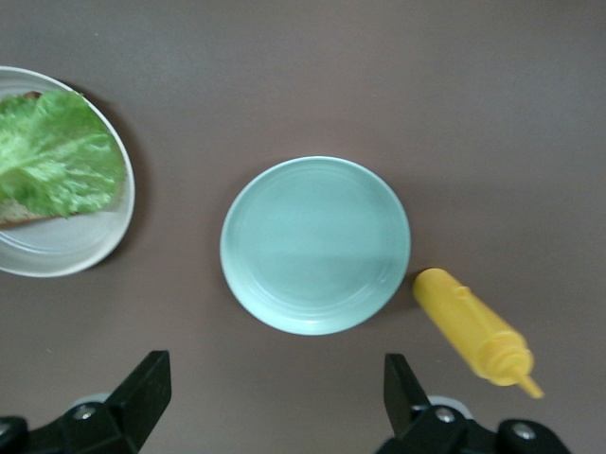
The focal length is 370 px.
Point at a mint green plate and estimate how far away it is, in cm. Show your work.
Pixel: (316, 232)
Edge pixels: (221, 245), (409, 245)
Span in the image = 409 - 221 = 188 px
Actual span ≈ 19.7 cm
Depth = focal length · actual span / span in the image = 370 · 19.7 / 188 = 38.8 cm
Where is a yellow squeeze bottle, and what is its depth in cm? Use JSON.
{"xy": [493, 349], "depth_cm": 29.2}
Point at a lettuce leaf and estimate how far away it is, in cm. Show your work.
Pixel: (62, 163)
Edge pixels: (62, 91), (62, 216)
Span in the image = 216 - 91 = 125 px
Actual span ≈ 11.4 cm
Depth = focal length · actual span / span in the image = 370 · 11.4 / 125 = 33.7 cm
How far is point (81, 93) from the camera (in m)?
0.350
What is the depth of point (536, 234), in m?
0.425
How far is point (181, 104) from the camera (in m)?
0.359
